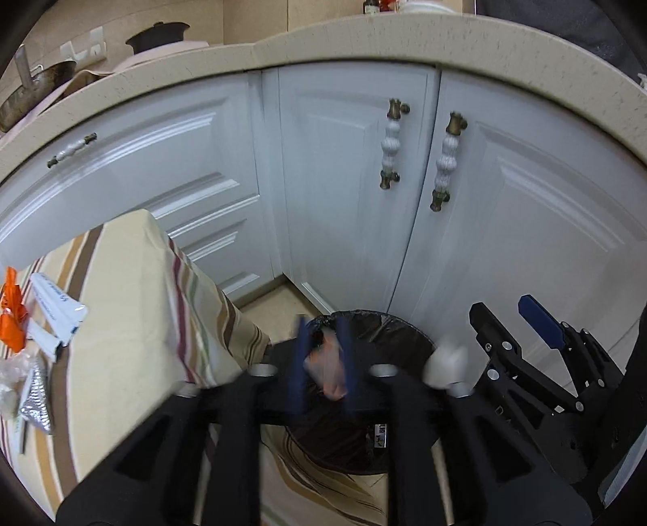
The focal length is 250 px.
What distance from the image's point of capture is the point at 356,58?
24.8cm

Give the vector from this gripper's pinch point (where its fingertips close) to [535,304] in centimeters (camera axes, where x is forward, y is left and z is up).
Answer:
(1.1, -16.6, 0.1)

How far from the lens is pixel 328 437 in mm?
310

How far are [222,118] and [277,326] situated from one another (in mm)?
644

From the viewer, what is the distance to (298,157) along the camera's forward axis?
18.63 inches

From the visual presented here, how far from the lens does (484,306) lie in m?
0.141

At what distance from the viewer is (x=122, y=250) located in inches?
7.93

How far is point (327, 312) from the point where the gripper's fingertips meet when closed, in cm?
56.7

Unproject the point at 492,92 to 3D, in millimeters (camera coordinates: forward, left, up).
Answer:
(161, -167, 168)

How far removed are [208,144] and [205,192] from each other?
11.5cm

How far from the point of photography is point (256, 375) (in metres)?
0.080

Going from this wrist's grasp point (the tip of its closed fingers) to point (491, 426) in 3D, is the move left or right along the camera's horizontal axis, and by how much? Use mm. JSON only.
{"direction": "right", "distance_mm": 51}

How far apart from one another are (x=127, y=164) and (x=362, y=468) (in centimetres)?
65.0

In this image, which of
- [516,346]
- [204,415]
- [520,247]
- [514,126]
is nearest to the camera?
[204,415]

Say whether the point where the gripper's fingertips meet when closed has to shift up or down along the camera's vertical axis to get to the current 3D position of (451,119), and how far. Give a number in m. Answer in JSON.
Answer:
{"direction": "up", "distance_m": 0.177}

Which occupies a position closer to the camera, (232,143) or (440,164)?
(440,164)

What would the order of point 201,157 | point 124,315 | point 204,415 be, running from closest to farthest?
1. point 204,415
2. point 124,315
3. point 201,157

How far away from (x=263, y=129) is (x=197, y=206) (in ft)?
0.776

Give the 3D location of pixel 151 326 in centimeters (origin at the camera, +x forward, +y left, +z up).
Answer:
(14.6, 12.6, -4.7)

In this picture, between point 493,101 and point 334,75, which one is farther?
point 334,75

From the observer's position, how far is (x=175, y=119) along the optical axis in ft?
1.210

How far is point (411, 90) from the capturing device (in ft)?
0.747

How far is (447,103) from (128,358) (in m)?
0.369

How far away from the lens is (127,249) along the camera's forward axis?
0.204 m

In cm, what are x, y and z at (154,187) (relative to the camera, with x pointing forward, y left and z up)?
(41.8, 35.6, 15.4)

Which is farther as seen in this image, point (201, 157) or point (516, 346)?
point (201, 157)

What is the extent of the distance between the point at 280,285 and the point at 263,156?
49.6 centimetres
